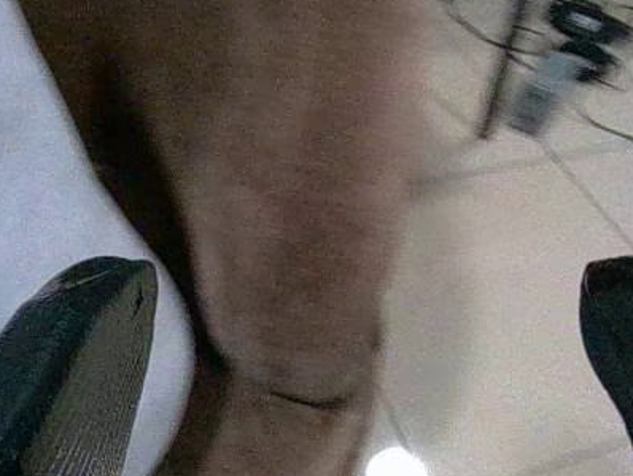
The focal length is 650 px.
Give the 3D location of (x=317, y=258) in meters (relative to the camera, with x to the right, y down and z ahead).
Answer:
(0.000, 0.012, 0.371)

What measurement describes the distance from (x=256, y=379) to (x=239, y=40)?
0.753 ft

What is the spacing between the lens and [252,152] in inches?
15.17

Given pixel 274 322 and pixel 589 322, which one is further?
pixel 274 322

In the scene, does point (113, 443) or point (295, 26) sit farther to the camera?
point (295, 26)

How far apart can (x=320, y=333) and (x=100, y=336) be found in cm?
32.1

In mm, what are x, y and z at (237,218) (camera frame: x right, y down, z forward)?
(-49, -12, 399)

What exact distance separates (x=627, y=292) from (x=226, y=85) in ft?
1.127

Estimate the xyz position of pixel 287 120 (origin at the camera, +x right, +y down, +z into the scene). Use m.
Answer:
(-0.017, -0.067, 0.368)

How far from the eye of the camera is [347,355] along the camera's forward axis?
40.0cm

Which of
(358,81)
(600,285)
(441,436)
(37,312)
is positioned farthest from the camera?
(441,436)

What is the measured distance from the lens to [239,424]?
0.454 meters

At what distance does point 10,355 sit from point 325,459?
427 millimetres

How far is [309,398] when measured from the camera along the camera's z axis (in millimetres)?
459

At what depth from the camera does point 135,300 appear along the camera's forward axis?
0.305 feet

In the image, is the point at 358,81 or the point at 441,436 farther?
the point at 441,436

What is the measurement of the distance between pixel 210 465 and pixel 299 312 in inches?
5.09

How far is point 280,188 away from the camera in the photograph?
371 millimetres

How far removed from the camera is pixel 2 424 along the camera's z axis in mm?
60

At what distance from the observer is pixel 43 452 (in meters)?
0.063

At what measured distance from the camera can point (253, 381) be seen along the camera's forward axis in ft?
1.515

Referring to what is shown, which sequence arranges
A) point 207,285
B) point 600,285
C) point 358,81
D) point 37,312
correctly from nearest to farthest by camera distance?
1. point 37,312
2. point 600,285
3. point 358,81
4. point 207,285

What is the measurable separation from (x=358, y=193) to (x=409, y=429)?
22.00 inches
